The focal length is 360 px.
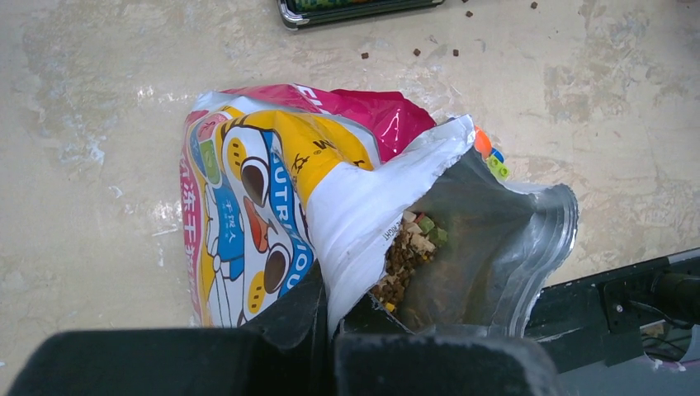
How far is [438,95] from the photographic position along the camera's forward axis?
0.453 m

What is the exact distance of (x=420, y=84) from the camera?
448 millimetres

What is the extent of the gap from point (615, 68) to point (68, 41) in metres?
0.698

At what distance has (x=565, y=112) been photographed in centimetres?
49.2

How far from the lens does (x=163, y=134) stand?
382 millimetres

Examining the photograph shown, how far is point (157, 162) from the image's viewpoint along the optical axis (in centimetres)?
38.0

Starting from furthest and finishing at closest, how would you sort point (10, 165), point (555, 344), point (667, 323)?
point (667, 323) → point (555, 344) → point (10, 165)

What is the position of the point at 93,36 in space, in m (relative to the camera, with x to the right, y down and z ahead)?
(-0.278, -0.175, 0.372)

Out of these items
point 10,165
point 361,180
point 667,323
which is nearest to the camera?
point 361,180

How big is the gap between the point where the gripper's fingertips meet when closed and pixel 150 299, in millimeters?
318

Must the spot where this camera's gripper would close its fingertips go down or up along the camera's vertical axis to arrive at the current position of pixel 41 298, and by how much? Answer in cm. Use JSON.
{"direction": "down", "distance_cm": 7.3}

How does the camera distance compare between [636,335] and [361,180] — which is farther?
[636,335]

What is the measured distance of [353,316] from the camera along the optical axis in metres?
0.084

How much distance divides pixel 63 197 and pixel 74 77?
125mm

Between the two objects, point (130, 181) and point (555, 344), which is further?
point (555, 344)

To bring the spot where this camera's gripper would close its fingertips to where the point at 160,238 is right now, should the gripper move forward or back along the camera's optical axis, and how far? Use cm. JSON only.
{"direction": "forward", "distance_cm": 22.9}

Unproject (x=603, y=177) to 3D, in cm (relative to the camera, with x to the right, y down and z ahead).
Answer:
(35.4, -3.3, 50.2)

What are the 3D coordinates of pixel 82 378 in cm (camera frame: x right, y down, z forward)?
(-2.4, 1.5, 3.0)

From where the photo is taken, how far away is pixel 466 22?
466mm

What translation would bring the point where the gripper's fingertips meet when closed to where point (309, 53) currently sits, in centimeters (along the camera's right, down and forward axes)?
(-4.7, -20.0, 27.1)

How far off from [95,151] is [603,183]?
64.0 centimetres

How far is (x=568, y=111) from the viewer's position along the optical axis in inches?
19.42

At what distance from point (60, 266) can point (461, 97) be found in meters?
0.492

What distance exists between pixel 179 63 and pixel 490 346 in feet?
1.456

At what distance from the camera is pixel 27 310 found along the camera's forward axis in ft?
1.146

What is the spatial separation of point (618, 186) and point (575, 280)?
15.3cm

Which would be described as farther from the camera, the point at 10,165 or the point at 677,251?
the point at 677,251
